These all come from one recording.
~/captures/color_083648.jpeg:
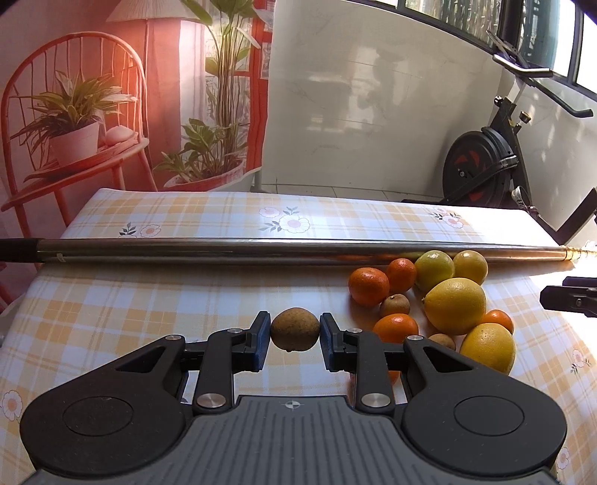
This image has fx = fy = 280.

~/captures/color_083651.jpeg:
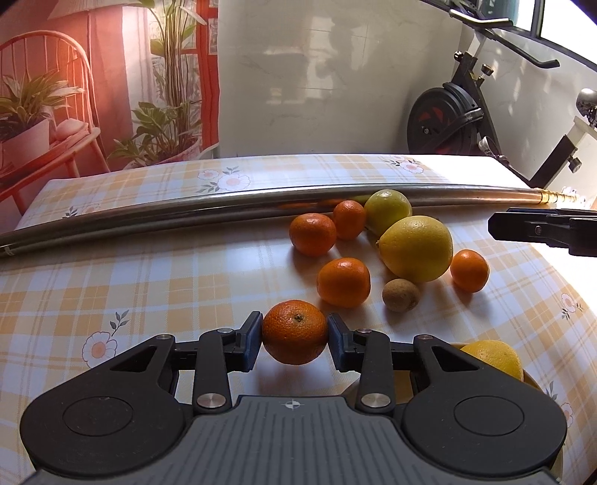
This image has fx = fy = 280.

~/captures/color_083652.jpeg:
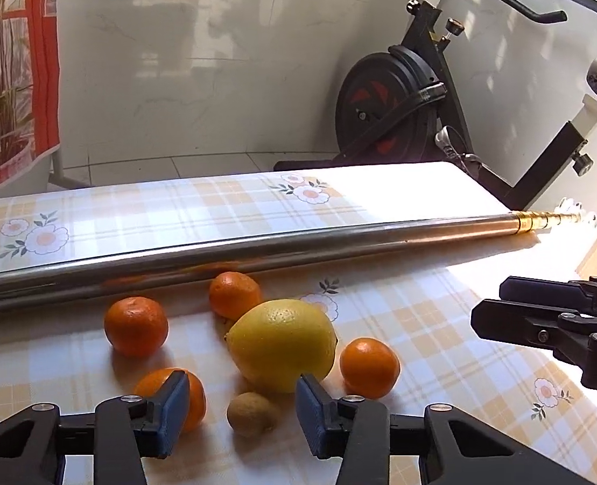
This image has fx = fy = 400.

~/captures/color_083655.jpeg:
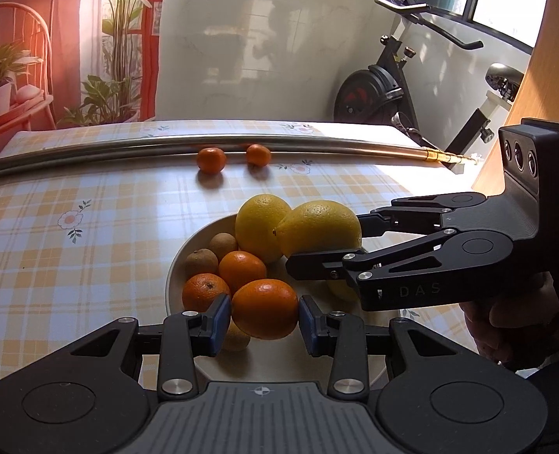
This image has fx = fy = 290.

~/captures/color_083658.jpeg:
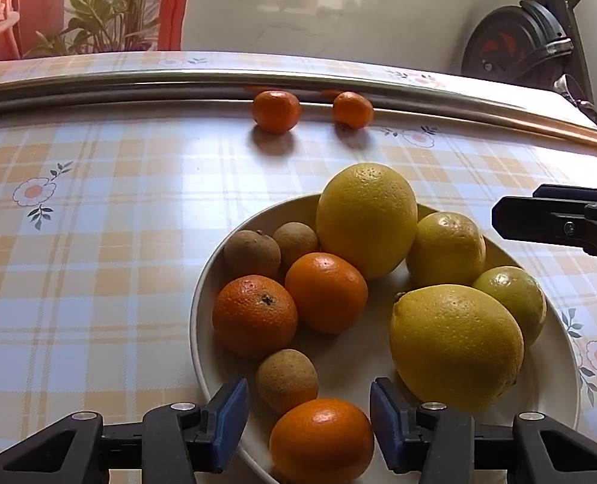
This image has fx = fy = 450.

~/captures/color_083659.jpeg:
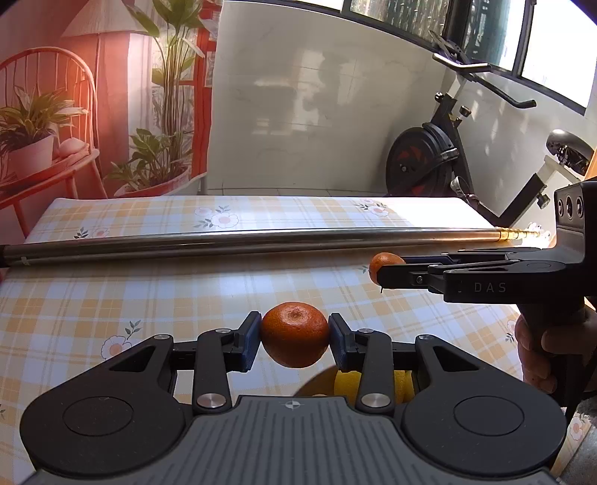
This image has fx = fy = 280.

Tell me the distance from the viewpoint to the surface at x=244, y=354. Approx. 4.0 in
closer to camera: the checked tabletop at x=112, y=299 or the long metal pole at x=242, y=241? The checked tabletop
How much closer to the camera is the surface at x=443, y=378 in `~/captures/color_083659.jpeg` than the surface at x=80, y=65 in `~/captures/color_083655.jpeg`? 23.9 in
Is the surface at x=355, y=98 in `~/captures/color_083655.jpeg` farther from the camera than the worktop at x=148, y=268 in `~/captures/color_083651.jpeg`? Yes
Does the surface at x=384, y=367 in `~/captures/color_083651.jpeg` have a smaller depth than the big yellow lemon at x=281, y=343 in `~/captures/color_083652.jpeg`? Yes
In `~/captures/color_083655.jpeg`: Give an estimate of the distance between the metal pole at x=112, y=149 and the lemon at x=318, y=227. Approx. 12.3 in
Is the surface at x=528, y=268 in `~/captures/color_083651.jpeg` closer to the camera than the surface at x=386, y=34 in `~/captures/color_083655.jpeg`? Yes
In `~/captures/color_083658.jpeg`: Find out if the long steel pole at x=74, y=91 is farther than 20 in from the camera No
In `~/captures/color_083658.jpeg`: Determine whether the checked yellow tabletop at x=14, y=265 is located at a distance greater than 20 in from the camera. No
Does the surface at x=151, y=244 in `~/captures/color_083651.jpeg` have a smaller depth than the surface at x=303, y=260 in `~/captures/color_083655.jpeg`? No
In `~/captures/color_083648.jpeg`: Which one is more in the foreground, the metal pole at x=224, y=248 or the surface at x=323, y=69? The metal pole at x=224, y=248
